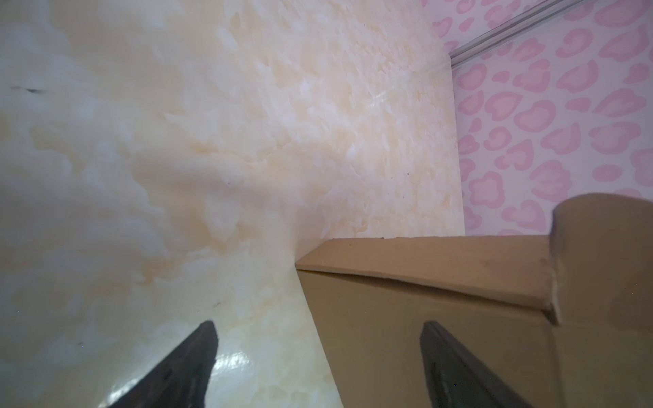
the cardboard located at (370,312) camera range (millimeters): 143
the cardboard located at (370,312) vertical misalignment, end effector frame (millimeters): down 34
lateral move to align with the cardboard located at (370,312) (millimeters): right 32
